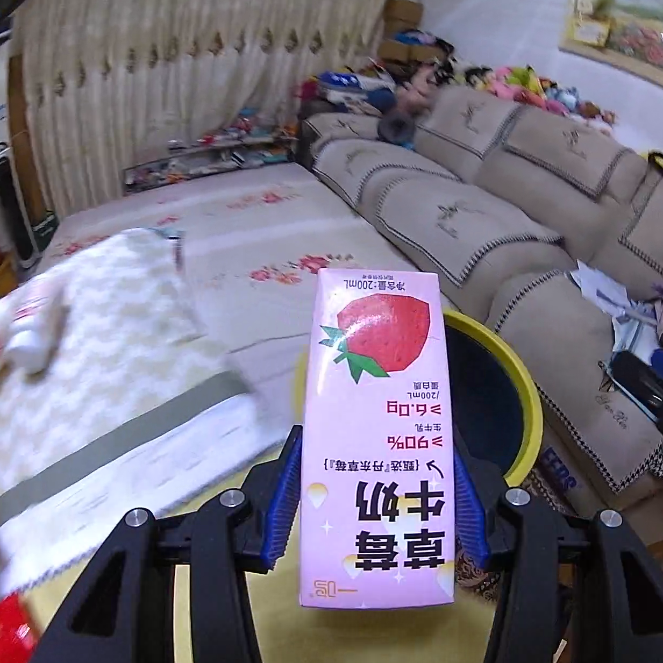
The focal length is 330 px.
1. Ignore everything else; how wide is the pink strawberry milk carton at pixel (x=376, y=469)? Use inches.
2 inches
